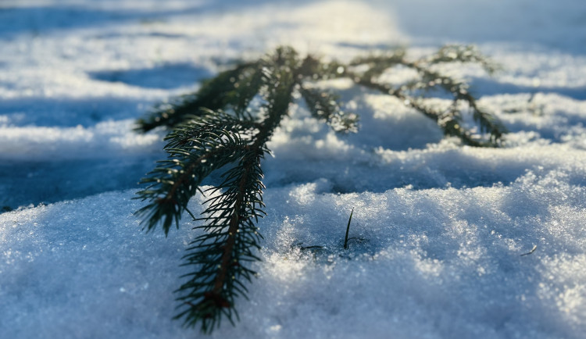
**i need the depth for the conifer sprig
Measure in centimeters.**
Close to 35cm.

